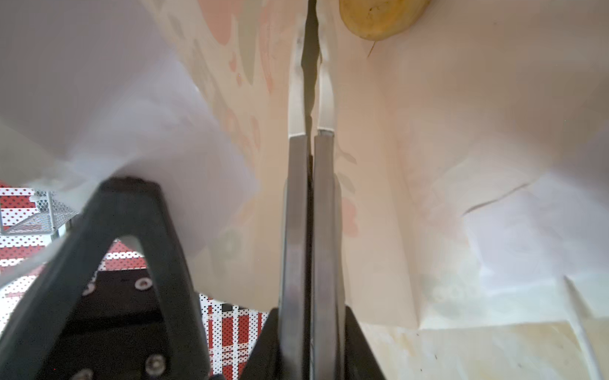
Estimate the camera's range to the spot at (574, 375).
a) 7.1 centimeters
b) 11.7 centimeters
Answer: b)
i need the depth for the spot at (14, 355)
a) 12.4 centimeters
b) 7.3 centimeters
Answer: b)
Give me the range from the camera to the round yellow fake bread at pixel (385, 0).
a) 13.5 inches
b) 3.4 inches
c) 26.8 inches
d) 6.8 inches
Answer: d)
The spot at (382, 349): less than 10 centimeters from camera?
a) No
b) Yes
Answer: a)
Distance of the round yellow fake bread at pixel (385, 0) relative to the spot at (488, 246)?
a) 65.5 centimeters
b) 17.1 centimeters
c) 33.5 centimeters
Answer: b)
